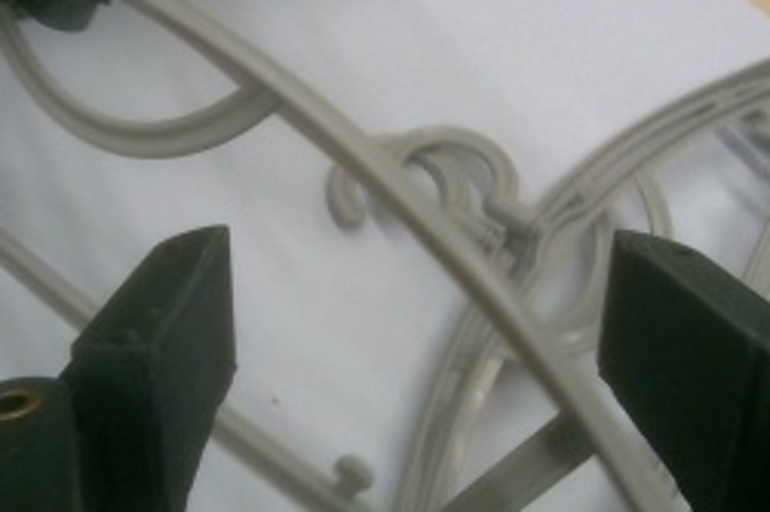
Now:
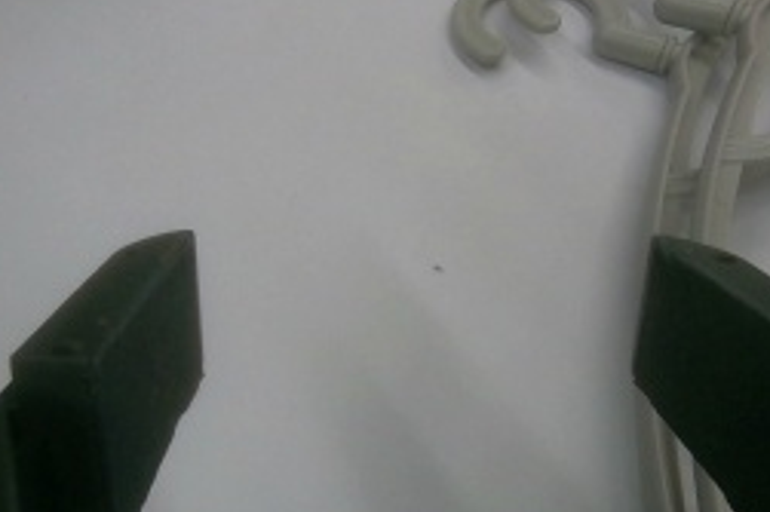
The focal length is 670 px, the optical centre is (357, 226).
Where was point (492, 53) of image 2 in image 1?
[354, 217]
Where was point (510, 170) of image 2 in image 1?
[347, 323]
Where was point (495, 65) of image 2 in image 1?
[357, 226]
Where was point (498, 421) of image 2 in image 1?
out of view
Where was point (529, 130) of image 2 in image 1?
[370, 289]
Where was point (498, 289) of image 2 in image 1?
[316, 424]
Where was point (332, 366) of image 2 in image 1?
hidden
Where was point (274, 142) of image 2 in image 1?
hidden
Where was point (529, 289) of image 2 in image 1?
[338, 427]
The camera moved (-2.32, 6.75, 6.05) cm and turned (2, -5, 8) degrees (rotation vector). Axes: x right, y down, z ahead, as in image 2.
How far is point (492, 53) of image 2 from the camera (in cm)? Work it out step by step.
Match in image 1: (354, 217)
Lens distortion: small
Corrected for the turn = (354, 217) rotated by (-2, 5, -8) degrees = (413, 237)
Disparity in y = 237 − 53 = 184 px
Pixels from centre = 237 − 226 = 11 px
Depth = (focal length × move down − pixels from centre × move ahead) / disparity = (670 × 6.75 − 11 × 6.05) / 184 = (4522.5 − 66.55) / 184 = 4455.95 / 184 = 24.2 cm
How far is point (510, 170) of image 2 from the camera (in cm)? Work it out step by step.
Match in image 1: (347, 323)
Lens distortion: small
Corrected for the turn = (347, 323) rotated by (-2, 5, -8) degrees = (421, 344)
Disparity in y = 344 − 170 = 174 px
Pixels from centre = 344 − 226 = 118 px
Depth = (focal length × move down − pixels from centre × move ahead) / disparity = (670 × 6.75 − 118 × 6.05) / 174 = (4522.5 − 713.9) / 174 = 3808.6 / 174 = 21.9 cm
